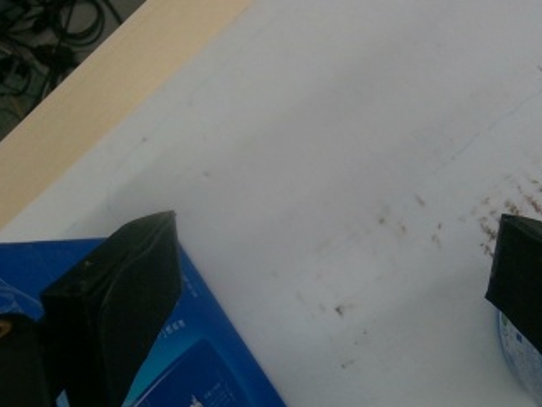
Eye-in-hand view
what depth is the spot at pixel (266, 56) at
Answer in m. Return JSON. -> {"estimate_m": 0.308}
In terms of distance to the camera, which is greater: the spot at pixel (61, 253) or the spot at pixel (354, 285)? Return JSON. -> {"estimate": "spot at pixel (354, 285)"}
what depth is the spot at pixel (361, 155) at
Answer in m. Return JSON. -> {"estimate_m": 0.282}
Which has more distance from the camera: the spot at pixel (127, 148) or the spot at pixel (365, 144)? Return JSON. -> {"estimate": "spot at pixel (127, 148)"}
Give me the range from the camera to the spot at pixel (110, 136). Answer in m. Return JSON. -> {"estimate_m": 0.346}
